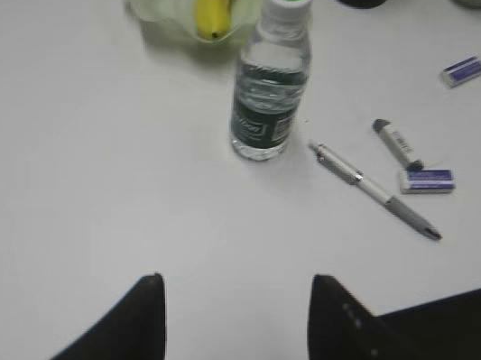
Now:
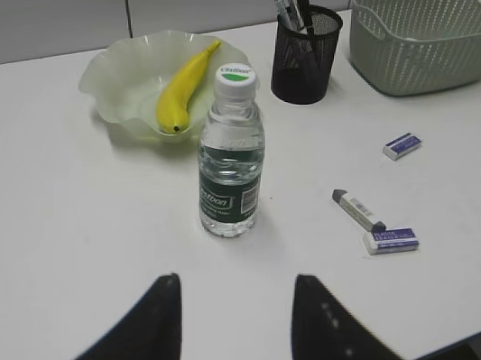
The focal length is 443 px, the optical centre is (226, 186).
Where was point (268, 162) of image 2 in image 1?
[310, 79]
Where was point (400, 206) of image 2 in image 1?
[445, 143]
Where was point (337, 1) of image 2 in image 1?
out of view
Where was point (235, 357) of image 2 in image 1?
[250, 282]
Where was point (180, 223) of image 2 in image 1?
[210, 140]
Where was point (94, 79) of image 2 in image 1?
out of view
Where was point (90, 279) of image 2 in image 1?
[118, 189]
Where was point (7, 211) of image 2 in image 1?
[38, 108]
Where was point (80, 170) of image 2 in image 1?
[111, 70]
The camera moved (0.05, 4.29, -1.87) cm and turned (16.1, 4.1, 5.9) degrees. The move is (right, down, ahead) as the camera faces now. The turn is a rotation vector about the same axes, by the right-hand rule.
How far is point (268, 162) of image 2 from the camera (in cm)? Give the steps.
Match in image 1: (310, 79)
Lens distortion: small
With the camera's turn undone = (310, 79) rotated by (-16.1, -4.1, -5.9) degrees = (271, 200)
Parallax in y = 200 - 162 = 38 px
Pixels from centre = 200 - 186 = 14 px
Depth = (focal length × move down - pixels from centre × move ahead) / parallax = (443 × 4.29 - 14 × (-1.87)) / 38 = (1900.47 - (-26.18)) / 38 = 1926.65 / 38 = 50.7 cm
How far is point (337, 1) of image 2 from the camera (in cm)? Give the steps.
Match in image 1: out of view, so can't triangulate
Depth by eye ≈ 79.3 cm
